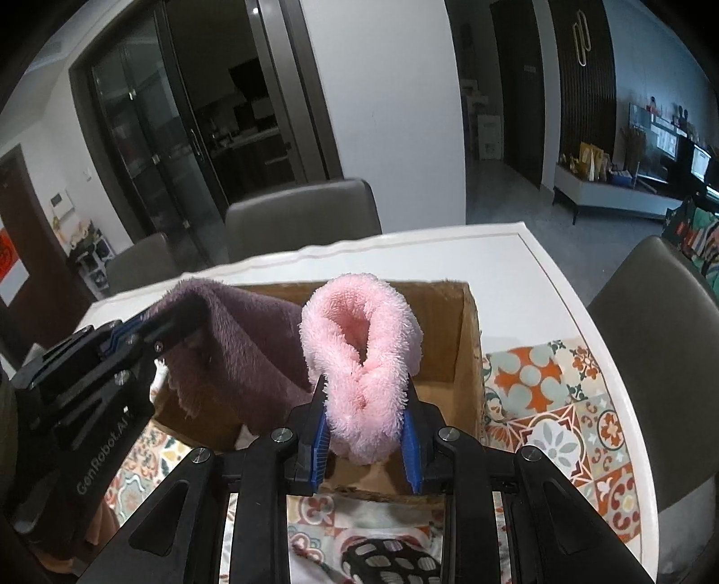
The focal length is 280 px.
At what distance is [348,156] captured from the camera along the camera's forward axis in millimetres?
1117

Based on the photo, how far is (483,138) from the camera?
2530 mm

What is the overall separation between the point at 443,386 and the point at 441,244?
0.937 ft

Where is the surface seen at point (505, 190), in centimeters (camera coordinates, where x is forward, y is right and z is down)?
(211.5, 129.0, -108.1)

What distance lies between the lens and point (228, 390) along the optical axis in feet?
0.468

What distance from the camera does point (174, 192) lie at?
1.292 m

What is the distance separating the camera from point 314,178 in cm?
133.6

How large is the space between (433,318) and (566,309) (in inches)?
10.21

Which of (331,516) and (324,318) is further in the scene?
(331,516)

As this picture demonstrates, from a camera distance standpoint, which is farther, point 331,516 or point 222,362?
point 331,516

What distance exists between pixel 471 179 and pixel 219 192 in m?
2.206

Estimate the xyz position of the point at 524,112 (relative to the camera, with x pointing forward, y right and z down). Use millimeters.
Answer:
(1866, 1580, -1937)

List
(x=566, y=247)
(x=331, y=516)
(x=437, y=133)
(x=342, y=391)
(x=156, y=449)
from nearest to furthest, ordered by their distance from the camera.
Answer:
(x=342, y=391) → (x=331, y=516) → (x=156, y=449) → (x=437, y=133) → (x=566, y=247)

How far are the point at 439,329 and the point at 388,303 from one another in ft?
0.377

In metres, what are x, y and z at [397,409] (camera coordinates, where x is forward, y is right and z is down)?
(0.092, 0.012, 0.035)

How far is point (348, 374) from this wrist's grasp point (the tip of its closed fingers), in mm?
31

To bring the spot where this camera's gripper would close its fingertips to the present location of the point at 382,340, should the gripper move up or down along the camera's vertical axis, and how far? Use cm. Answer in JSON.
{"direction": "up", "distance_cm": 2.4}

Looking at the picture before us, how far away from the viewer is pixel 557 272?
0.367 metres

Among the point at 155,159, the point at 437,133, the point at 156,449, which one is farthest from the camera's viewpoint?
the point at 155,159

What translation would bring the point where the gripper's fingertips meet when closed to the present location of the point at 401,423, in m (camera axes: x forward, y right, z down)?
(-0.038, 0.012, 0.004)

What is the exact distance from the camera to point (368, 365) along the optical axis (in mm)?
104

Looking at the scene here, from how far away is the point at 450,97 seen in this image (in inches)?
34.56

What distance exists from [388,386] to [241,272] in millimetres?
519

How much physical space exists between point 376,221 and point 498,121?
3.057m

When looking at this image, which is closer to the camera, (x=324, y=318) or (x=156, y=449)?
(x=324, y=318)

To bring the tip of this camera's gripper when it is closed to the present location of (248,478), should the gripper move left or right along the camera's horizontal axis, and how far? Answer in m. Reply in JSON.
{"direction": "left", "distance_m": 0.032}

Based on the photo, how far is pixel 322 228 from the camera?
54.3cm
